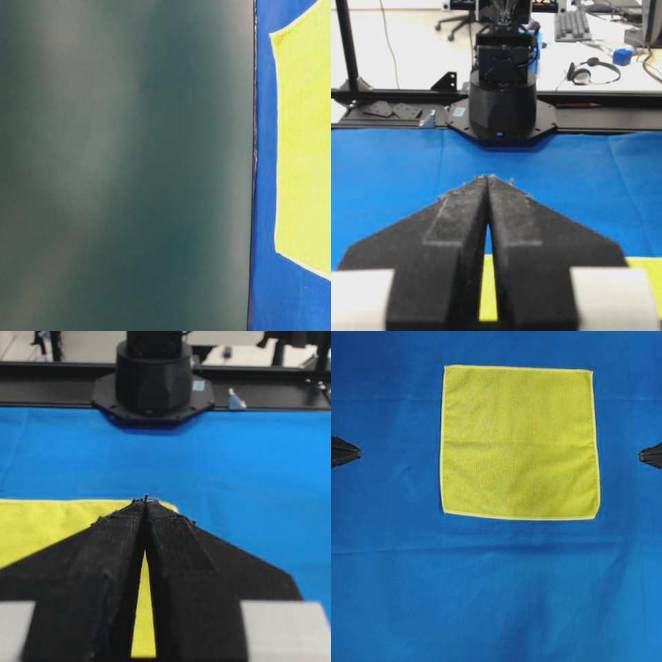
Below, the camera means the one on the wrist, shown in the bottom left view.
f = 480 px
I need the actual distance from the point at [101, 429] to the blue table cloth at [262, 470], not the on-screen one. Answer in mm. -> Approx. 265 millimetres.
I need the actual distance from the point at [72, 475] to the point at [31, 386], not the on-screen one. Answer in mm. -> Approx. 311 millimetres.
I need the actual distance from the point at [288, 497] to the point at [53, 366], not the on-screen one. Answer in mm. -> Approx. 536 millimetres.
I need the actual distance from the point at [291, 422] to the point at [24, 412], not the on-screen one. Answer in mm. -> Approx. 449 millimetres.
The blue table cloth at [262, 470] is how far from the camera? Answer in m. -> Approx. 0.686 metres.
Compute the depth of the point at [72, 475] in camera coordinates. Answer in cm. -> Approx. 65.4 centimetres.
